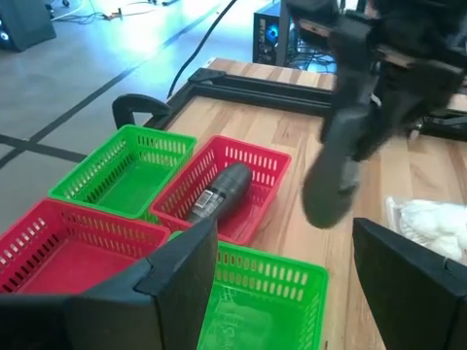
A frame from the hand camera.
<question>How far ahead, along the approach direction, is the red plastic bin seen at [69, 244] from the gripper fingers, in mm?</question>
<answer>Moving straight along its axis, the tool tip reaches the level of the red plastic bin seen at [69, 244] after 210 millimeters.</answer>
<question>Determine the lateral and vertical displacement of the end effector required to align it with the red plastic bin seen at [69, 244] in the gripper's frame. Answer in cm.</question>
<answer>In the end effector's frame, pointing the fingers straight at the red plastic bin seen at [69, 244] calls for a shift of 22.8 centimeters to the left and 13.7 centimeters down.</answer>
